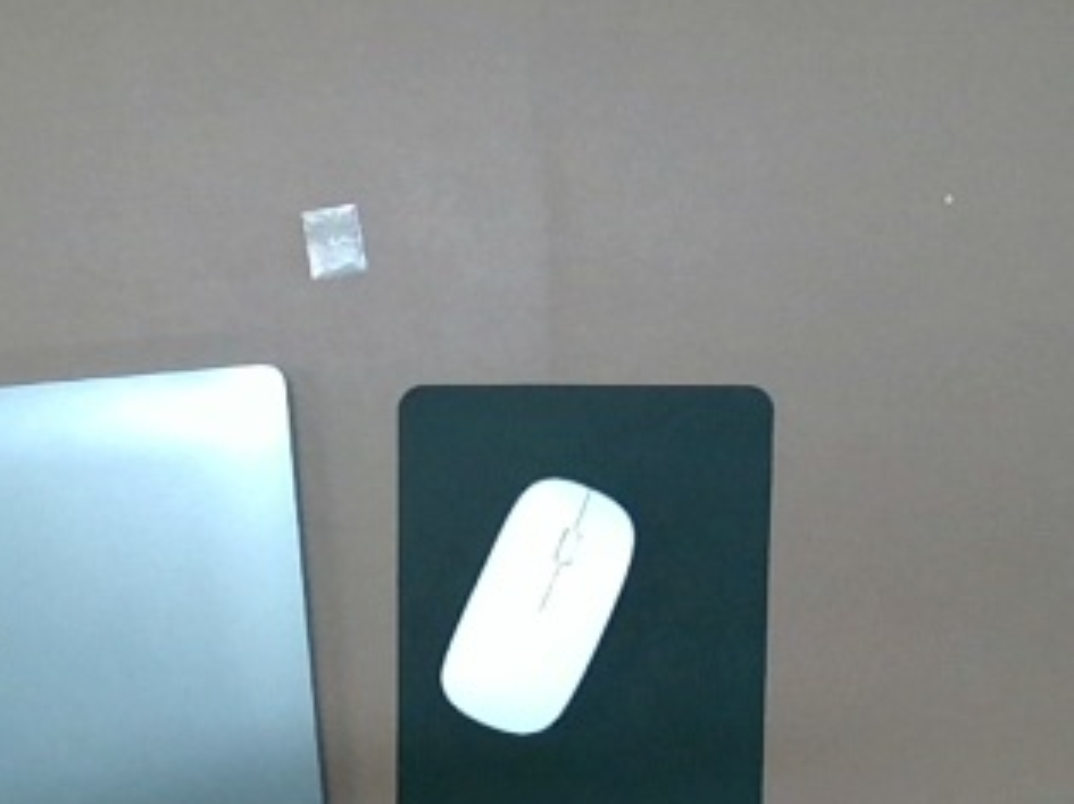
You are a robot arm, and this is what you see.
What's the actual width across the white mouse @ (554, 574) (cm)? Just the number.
6.0

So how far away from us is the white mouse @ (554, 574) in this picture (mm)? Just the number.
579

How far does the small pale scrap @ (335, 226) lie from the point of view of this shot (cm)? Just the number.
57.1

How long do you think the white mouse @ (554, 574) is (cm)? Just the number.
11.3

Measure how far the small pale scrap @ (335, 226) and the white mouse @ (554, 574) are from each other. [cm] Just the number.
17.8

